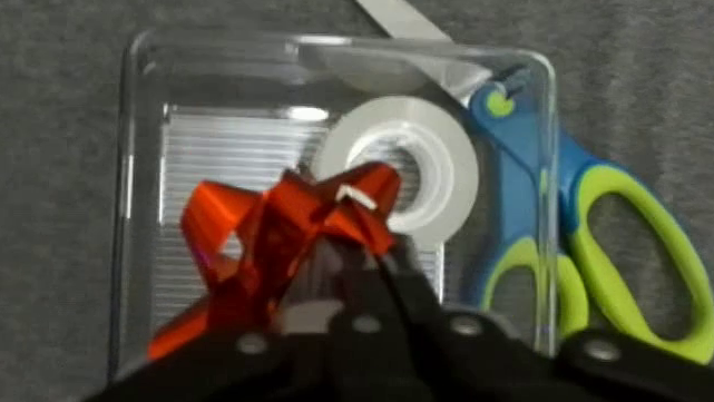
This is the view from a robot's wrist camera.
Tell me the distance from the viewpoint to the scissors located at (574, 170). 30.6 centimeters
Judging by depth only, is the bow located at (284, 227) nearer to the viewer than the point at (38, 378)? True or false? true
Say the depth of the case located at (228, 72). 28.3 centimeters
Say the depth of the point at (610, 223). 31.6 centimeters
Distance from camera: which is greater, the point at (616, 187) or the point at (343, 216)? the point at (616, 187)
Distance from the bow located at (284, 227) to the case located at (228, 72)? 12.8 centimeters
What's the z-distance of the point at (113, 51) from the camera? 27.5 centimeters
